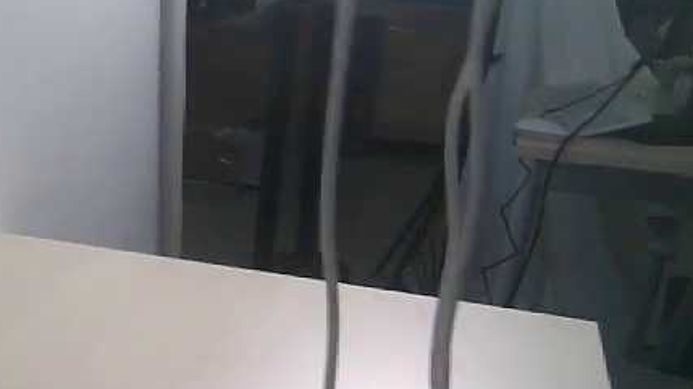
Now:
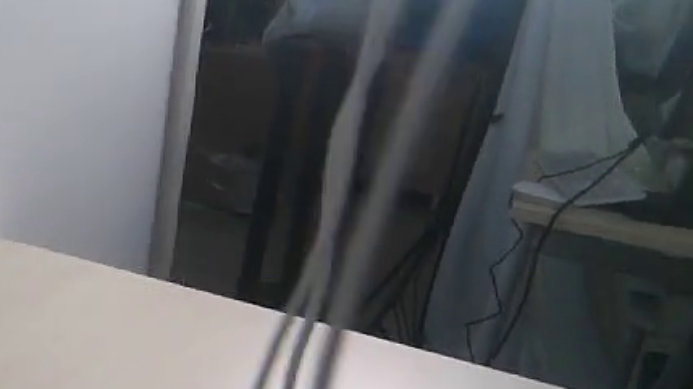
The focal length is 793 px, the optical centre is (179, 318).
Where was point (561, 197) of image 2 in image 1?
[564, 130]
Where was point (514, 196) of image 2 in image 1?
[517, 134]
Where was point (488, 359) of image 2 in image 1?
[507, 300]
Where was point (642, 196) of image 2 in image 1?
[648, 119]
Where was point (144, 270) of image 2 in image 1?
[152, 250]
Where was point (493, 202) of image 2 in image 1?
[500, 144]
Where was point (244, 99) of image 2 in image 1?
[241, 70]
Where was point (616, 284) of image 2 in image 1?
[632, 212]
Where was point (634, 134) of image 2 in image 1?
[636, 58]
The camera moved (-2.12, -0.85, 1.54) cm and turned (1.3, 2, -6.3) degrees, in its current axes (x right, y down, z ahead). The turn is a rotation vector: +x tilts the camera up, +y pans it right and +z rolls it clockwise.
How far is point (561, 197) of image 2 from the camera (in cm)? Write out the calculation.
Match in image 1: (564, 130)
Lens distortion: small
With the camera's turn undone = (564, 130) rotated by (-1.3, -2, 6.3) degrees = (546, 193)
Disparity in x = 546 − 561 = -15 px
Pixels from centre = 546 − 179 = 367 px
Depth = (focal length × move right − pixels from centre × move ahead) ÷ disparity = (793 × (-2.12) − 367 × 1.54) ÷ (-15) = (-1681.16 − 565.18) ÷ (-15) = -2246.34 ÷ (-15) = 149.8 cm
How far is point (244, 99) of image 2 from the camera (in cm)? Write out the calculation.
Match in image 1: (241, 70)
Lens distortion: small
With the camera's turn undone = (241, 70) rotated by (-1.3, -2, 6.3) degrees = (239, 97)
Disparity in x = 239 − 244 = -5 px, too small to triangulate
Depth by eye ≈ 303.6 cm
